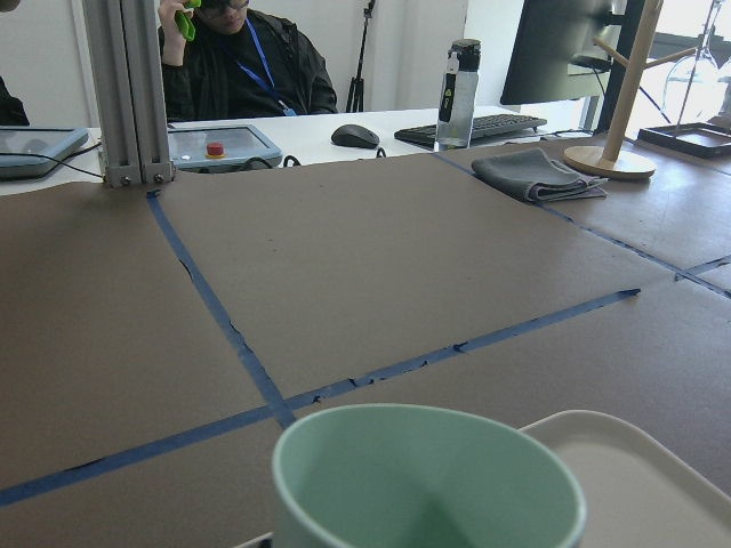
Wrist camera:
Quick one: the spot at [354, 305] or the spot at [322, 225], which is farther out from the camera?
the spot at [322, 225]

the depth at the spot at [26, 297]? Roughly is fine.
15 in

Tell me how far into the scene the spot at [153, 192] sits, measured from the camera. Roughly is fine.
22 in

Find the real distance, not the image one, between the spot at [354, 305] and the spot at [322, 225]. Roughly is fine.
6 in

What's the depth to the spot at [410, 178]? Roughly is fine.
27 in

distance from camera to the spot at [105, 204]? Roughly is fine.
21 in

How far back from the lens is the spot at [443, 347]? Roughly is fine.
14 in

